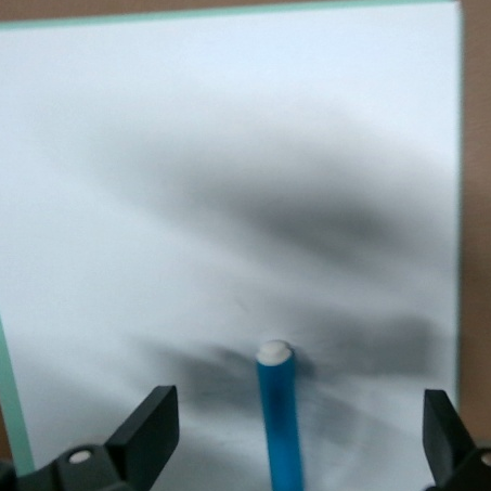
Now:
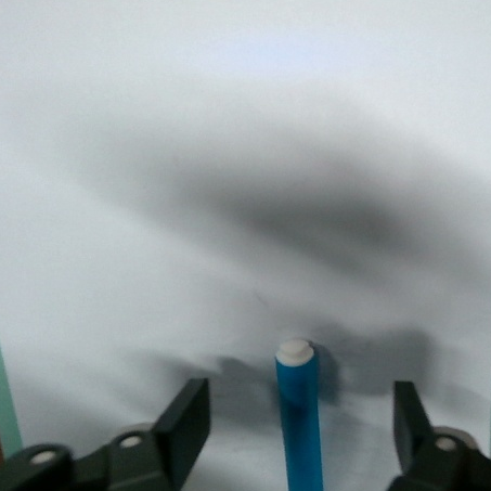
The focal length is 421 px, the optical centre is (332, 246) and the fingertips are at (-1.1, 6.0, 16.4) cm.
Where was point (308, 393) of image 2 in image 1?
[285, 392]
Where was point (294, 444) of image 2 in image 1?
[275, 439]
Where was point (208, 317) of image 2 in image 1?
[199, 309]
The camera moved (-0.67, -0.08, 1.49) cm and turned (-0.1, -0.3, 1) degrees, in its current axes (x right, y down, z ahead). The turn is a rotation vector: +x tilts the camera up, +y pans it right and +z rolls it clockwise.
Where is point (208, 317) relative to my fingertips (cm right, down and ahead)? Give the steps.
Match in image 1: (199, 309)
Lens distortion: small
With the camera's turn undone = (199, 309) rotated by (0.1, 0.3, -1) degrees = (203, 310)
Disparity in y = 310 − 317 = -7 px, too small to triangulate
Depth ≈ 17.3 cm
Right of the camera = (x − centre x) × depth ÷ focal length = (208 − 332) × 17.3 ÷ 421 = -5.1 cm
Down from the camera = (y − centre y) × depth ÷ focal length = (317 − 246) × 17.3 ÷ 421 = 2.9 cm
Offset = (right, down, depth) − fingertips = (-5.1, 2.9, 17.3) − (-1.1, 6.0, 16.4) = (-4.0, -3.1, 0.9) cm
Between the fingers? no
